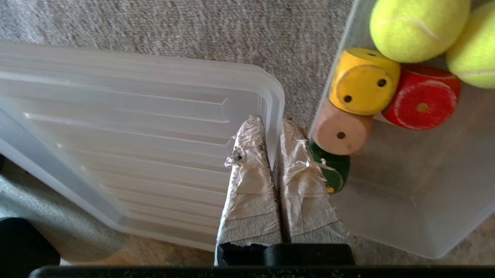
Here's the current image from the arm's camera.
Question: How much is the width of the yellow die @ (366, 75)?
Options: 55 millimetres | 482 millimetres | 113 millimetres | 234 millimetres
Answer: 55 millimetres

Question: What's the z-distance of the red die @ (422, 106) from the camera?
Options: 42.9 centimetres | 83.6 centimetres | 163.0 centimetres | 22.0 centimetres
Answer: 22.0 centimetres

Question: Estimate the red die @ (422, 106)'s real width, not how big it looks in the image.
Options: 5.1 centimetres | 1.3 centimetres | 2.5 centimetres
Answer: 5.1 centimetres

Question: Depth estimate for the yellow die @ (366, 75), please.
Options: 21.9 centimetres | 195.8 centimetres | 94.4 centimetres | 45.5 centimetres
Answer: 21.9 centimetres

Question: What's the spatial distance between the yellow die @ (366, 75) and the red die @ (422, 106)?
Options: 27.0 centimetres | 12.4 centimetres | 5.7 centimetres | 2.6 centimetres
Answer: 5.7 centimetres

